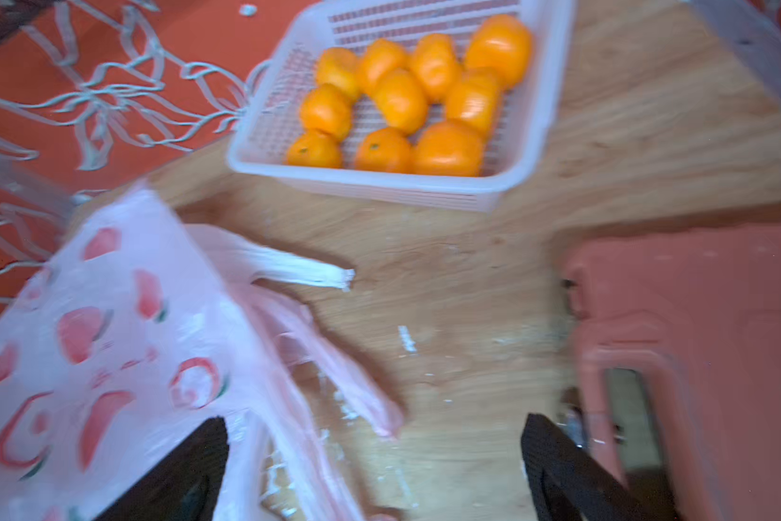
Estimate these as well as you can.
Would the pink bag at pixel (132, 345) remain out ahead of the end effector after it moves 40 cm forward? Nope.
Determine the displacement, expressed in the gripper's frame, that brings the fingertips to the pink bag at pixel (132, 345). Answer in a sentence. In the gripper's frame, the offset from the fingertips to the pink bag at pixel (132, 345) is 26 cm to the left, 15 cm down and 20 cm forward.
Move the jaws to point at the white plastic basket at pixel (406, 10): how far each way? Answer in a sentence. For a straight-on approach to the white plastic basket, shift the end effector 3 cm to the right and 16 cm up.
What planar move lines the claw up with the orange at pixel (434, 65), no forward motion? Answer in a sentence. The lateral and vertical move bringing the gripper in line with the orange at pixel (434, 65) is 6 cm to the right and 10 cm up.
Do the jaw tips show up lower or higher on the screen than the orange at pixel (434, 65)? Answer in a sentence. In the picture, the jaw tips appear lower than the orange at pixel (434, 65).
